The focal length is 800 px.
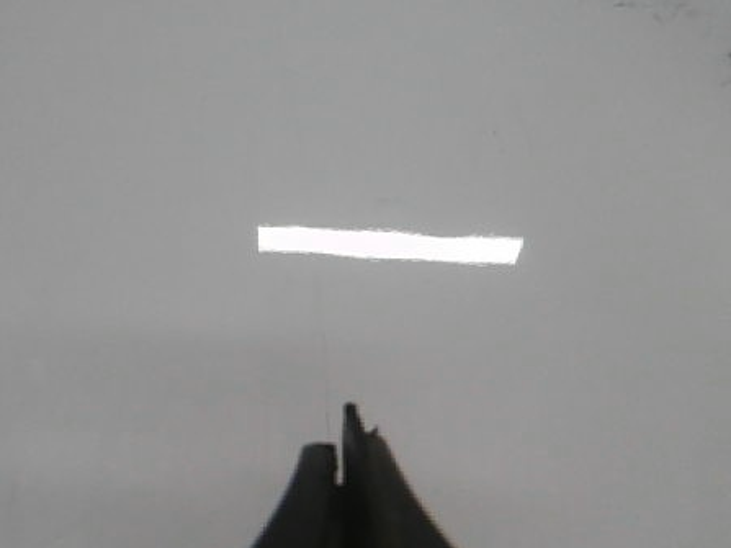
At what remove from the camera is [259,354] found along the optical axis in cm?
33.2

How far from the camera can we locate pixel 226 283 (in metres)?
0.332

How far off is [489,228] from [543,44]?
0.079 meters

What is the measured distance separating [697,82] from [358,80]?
0.140 meters

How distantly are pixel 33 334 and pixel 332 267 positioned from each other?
12.6 cm

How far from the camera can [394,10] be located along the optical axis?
336 mm

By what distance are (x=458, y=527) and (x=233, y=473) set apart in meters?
0.096

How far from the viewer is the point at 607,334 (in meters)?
0.339

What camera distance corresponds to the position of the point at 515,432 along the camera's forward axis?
33.7 centimetres

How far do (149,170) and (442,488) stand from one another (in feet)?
0.587

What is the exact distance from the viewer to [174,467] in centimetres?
33.0

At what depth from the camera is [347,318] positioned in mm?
334

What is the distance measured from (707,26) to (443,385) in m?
0.183

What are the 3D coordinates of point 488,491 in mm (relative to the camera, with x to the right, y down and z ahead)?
(51, 90, 337)

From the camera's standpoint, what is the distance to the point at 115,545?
32.9 centimetres

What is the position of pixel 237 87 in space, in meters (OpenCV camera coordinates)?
(-0.053, -0.077, 0.332)

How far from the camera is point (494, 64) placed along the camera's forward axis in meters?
0.338

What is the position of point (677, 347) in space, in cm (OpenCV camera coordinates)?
(12.9, 3.0, 34.0)
